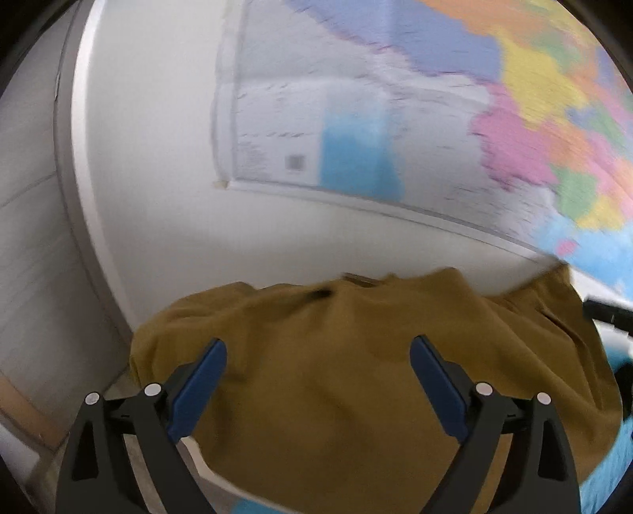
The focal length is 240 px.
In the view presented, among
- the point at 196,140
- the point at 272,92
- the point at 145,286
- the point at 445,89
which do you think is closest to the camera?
the point at 445,89

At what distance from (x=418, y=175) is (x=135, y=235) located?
0.702 metres

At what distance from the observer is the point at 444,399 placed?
74 mm

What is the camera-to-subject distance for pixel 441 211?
0.832ft

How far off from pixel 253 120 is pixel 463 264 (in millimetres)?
339

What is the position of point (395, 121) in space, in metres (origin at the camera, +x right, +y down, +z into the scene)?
(0.085, -0.165, 0.220)

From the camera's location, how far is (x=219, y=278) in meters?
0.472

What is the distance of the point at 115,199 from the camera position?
51.9 cm

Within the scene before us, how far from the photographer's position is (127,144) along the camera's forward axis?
15.45 inches

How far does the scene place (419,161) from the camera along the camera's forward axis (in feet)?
0.770

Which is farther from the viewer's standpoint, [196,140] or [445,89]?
[196,140]

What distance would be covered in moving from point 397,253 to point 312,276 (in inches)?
5.39

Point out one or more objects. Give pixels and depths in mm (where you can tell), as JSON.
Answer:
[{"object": "mustard garment", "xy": [357, 387]}, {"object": "white wall", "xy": [178, 198], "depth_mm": 407}]

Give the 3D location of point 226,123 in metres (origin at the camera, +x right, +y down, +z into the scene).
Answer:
(-0.133, -0.218, 0.291)

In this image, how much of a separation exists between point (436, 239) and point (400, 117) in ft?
0.499

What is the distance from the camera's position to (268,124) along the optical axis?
27.3cm

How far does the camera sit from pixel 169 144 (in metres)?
0.349

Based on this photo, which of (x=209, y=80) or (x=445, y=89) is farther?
(x=209, y=80)
